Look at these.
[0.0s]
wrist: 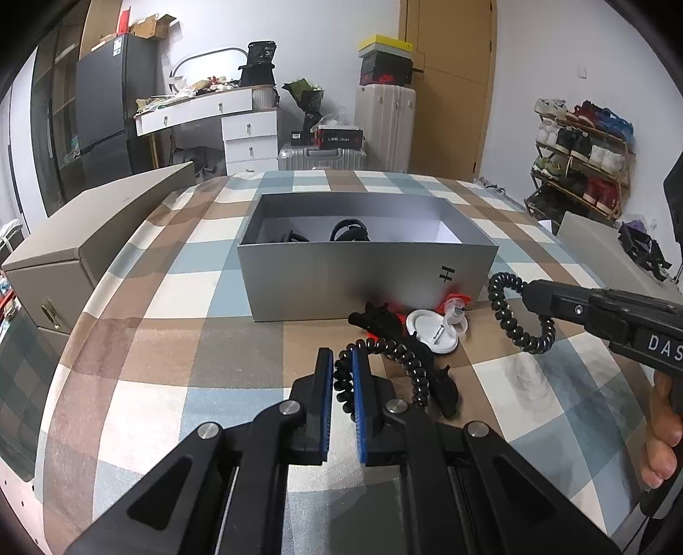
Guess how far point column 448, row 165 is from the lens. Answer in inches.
Roughly 79 inches.
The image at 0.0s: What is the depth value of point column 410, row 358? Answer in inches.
Roughly 5 inches.
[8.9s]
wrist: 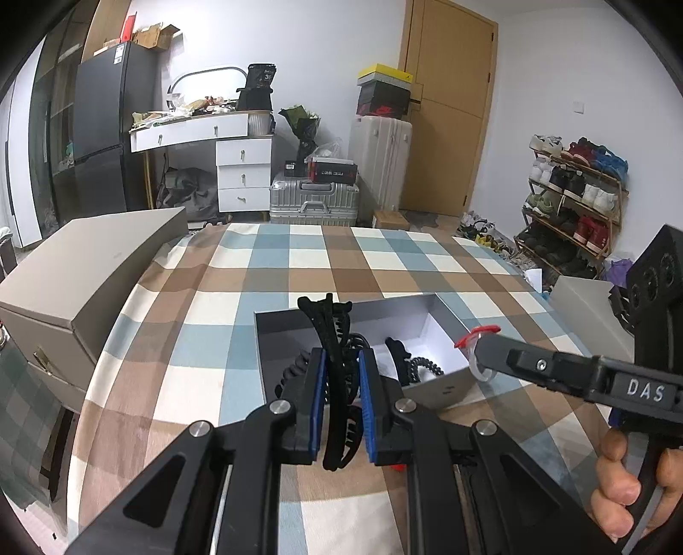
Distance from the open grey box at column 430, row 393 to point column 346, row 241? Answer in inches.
Roughly 14 inches.
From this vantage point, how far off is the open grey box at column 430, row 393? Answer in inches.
Roughly 7 inches.
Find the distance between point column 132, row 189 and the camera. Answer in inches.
Roughly 50 inches.
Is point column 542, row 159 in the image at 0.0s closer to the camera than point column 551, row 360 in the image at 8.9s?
No.
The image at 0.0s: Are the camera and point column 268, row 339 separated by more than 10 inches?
No.
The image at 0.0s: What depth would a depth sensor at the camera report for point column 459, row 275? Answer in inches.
Roughly 7 inches.
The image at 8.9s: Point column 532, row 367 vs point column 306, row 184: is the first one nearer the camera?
Yes.
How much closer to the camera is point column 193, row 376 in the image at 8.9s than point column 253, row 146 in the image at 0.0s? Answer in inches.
45 inches.
